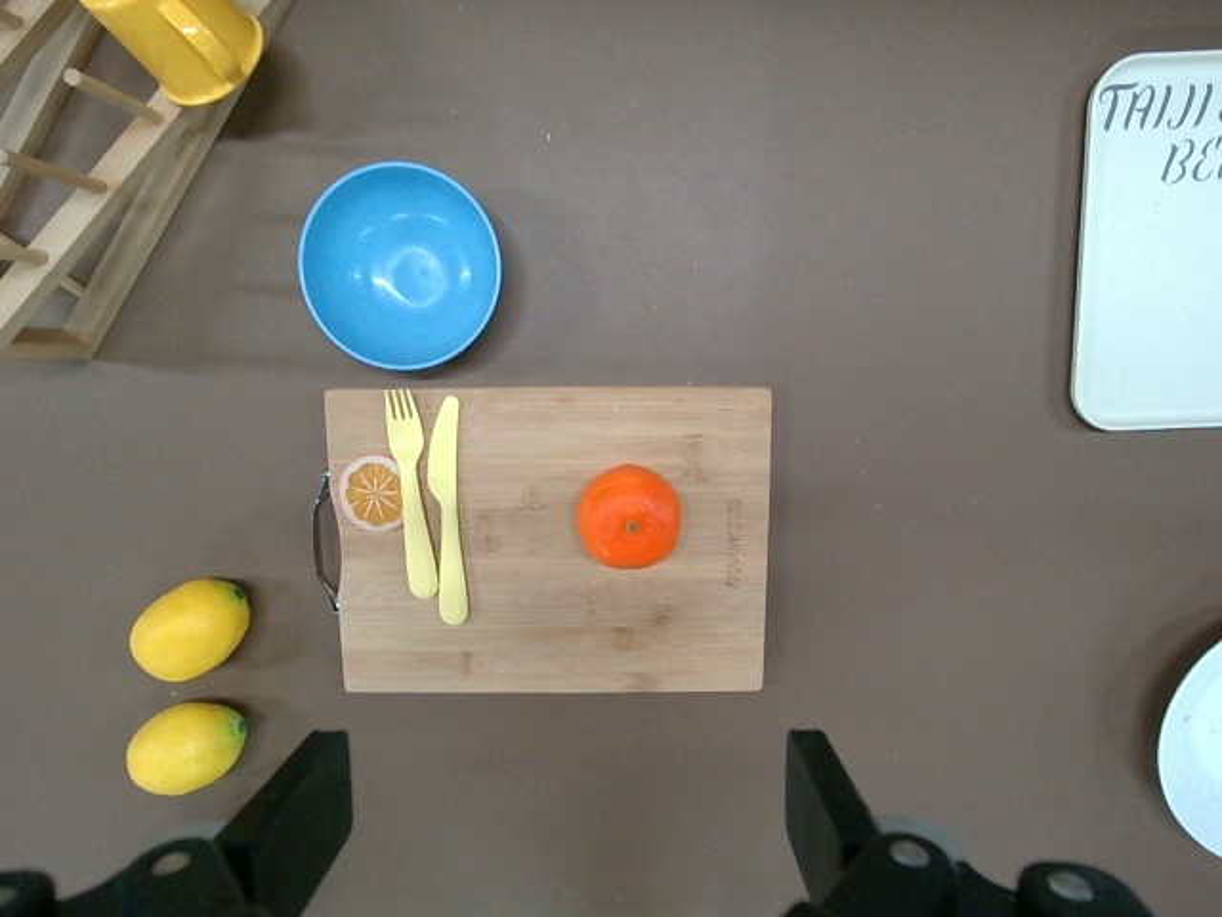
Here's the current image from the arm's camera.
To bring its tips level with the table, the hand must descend 40.3 cm.
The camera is 55.5 cm above the table.
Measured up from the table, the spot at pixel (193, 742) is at 4.7 cm.
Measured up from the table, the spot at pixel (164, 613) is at 4.7 cm.
